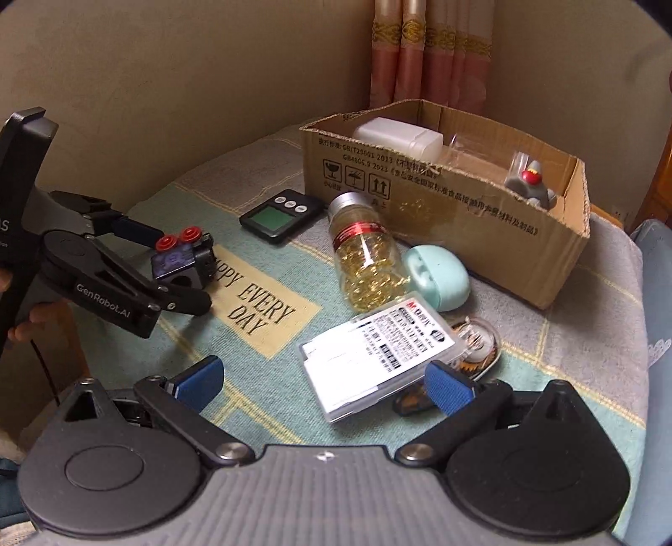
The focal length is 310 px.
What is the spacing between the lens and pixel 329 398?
15.5 centimetres

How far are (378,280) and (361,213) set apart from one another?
0.053 meters

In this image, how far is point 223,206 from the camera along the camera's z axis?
319 millimetres

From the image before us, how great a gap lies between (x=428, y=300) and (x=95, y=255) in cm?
21.6

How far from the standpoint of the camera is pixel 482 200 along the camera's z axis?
19.2 cm

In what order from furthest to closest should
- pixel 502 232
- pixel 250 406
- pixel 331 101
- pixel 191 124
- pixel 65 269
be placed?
pixel 331 101 > pixel 191 124 > pixel 502 232 > pixel 250 406 > pixel 65 269

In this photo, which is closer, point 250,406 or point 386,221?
point 250,406

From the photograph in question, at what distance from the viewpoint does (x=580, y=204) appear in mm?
198

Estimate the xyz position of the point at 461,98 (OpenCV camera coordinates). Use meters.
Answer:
(0.405, -0.558, 0.733)

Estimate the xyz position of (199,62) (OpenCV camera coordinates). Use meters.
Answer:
(-0.170, -0.307, 0.318)

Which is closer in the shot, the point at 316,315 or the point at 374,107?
the point at 316,315

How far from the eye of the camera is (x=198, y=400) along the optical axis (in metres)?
0.107

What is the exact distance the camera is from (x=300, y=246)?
26.8cm

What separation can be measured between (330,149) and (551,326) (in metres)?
0.238

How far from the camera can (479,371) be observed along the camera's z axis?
173 mm

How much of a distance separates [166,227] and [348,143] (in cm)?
20.4

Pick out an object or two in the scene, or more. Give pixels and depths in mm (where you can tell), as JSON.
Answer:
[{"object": "white container", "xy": [397, 134], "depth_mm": 295}, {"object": "mint case", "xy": [437, 276], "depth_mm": 209}, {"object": "grey toy", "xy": [530, 185], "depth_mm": 187}, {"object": "clear plastic case", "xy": [378, 357]}, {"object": "small round tin", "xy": [476, 342], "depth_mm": 184}]

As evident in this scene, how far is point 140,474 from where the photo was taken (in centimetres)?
4.3
